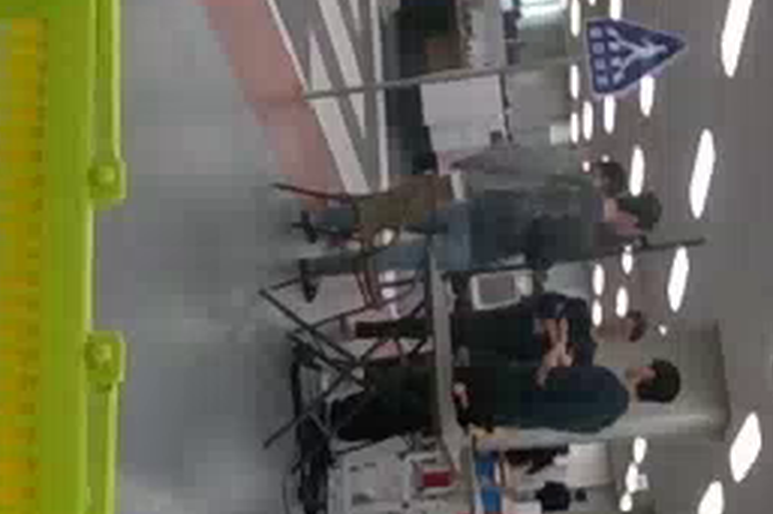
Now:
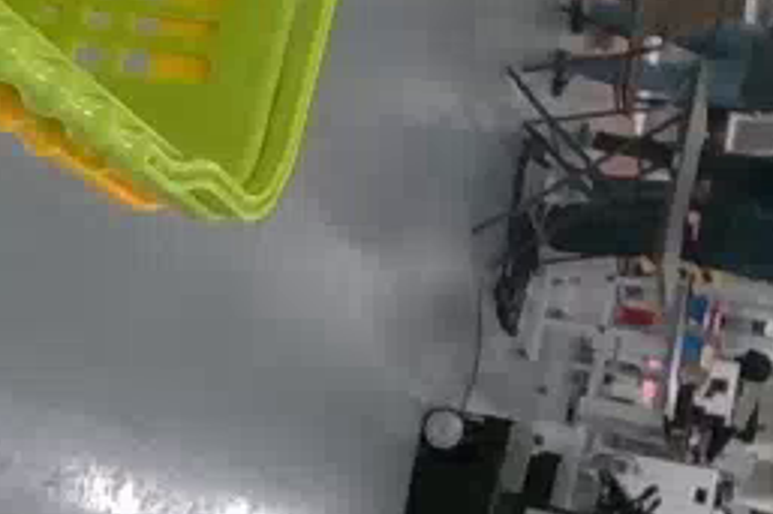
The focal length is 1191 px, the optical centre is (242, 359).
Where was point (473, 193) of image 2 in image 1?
[257, 410]
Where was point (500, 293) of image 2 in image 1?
[304, 493]
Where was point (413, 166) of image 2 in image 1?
[196, 402]
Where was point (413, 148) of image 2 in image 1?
[192, 386]
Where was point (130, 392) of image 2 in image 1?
out of view
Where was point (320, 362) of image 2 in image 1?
out of view
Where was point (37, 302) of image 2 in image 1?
out of view
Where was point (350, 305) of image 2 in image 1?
out of view
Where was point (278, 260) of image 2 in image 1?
out of view
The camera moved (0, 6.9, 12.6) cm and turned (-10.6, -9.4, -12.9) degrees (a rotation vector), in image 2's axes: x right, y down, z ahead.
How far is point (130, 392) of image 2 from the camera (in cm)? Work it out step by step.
Same point in image 1: out of view, so can't triangulate
Depth ≈ 228.1 cm
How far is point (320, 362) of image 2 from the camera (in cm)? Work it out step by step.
Same point in image 1: out of view, so can't triangulate
Depth ≈ 327.0 cm
